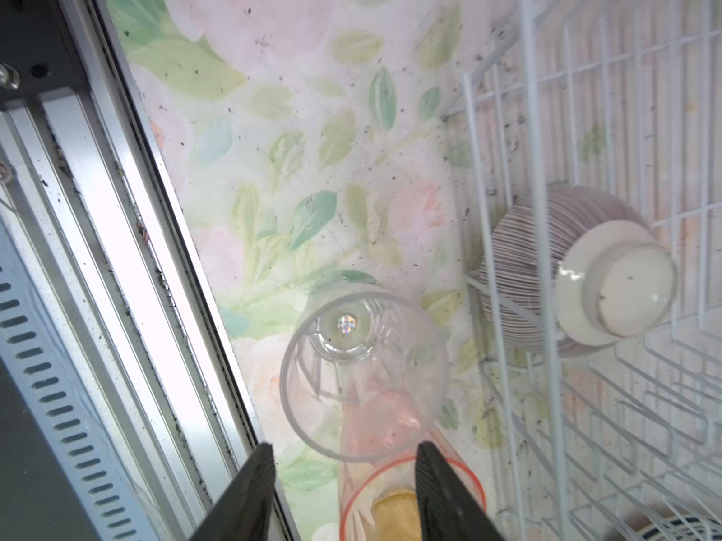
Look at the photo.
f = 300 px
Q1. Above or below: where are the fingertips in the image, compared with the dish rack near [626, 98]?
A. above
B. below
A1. B

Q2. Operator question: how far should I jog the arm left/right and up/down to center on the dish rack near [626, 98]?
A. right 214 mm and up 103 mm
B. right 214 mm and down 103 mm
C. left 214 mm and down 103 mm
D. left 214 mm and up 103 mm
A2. A

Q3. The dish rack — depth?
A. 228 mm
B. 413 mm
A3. A

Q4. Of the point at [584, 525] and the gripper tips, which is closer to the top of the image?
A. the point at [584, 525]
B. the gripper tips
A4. B

